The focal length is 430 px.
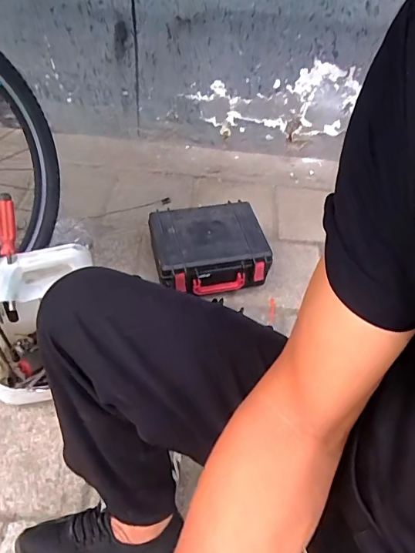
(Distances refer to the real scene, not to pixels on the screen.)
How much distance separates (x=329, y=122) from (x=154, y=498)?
1182mm

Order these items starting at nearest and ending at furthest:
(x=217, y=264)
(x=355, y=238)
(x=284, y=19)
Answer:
(x=355, y=238) → (x=217, y=264) → (x=284, y=19)

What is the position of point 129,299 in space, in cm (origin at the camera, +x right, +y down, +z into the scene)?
(-9.0, 2.7, 50.5)

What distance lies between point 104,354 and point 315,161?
119.1 cm

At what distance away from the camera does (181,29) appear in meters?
1.172

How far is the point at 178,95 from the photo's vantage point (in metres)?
1.302

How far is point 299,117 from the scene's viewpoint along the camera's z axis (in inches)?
53.24

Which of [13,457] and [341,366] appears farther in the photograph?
[13,457]

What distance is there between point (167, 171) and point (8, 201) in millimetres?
789

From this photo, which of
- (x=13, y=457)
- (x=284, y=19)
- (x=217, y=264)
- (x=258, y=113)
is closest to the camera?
(x=13, y=457)

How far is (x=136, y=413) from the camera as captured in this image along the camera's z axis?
0.493 m

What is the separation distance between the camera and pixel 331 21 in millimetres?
1144

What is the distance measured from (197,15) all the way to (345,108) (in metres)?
0.513

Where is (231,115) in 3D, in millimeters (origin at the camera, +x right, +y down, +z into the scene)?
(76, -506, 1361)

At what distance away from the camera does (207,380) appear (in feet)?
1.635

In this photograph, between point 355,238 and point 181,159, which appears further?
point 181,159

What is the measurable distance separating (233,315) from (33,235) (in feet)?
2.575

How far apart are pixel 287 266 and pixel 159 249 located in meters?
0.354

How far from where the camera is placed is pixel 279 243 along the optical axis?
120.9 cm

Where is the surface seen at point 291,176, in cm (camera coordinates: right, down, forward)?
(27.0, -32.2, 140.2)

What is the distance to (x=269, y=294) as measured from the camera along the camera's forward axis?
1.102 m

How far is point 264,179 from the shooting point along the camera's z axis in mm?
1369

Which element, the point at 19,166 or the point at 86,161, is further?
the point at 86,161
